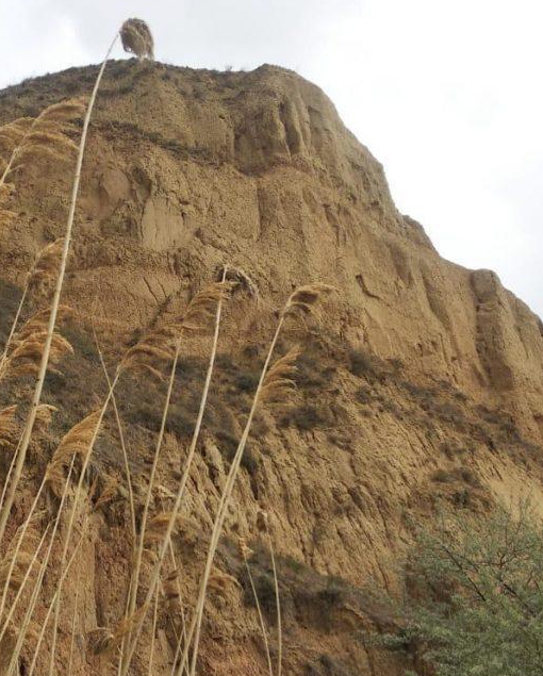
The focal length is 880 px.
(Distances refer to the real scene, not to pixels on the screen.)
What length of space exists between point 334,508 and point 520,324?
1499 cm

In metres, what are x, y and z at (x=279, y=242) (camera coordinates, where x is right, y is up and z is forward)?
(0.20, 2.62, 24.67)

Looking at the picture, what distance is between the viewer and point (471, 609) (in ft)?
40.4

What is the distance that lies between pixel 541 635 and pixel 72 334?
39.2 feet

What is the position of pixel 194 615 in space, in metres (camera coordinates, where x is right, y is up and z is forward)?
(-0.22, -0.81, 2.52)

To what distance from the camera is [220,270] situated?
354 cm

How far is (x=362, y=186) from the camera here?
29.2 m

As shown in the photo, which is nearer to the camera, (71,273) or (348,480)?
(348,480)

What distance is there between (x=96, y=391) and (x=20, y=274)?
25.2ft

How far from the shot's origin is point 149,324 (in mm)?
20765

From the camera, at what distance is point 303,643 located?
11.8m

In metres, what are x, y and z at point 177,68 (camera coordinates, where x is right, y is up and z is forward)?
(-3.32, 9.36, 31.45)

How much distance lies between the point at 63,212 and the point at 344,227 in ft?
26.9

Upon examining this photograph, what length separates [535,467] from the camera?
22.2 metres

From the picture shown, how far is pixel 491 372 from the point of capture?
26463 mm

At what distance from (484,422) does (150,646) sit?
21478 mm

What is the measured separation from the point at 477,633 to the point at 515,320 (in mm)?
18855

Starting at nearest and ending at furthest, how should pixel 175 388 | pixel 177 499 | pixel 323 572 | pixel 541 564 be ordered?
1. pixel 177 499
2. pixel 541 564
3. pixel 323 572
4. pixel 175 388

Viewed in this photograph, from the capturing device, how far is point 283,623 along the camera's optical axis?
1185cm

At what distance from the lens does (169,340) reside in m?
3.15

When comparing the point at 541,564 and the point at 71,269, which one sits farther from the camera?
the point at 71,269

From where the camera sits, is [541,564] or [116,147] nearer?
[541,564]

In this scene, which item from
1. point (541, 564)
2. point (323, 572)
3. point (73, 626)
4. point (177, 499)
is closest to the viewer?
point (177, 499)
